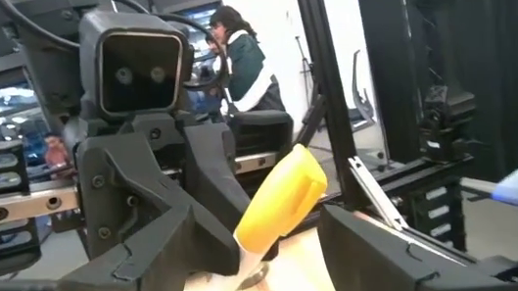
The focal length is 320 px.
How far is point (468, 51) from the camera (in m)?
1.900
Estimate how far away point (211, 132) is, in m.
0.172
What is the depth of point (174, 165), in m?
0.170
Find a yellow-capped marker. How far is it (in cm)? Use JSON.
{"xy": [290, 191], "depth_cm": 8.1}
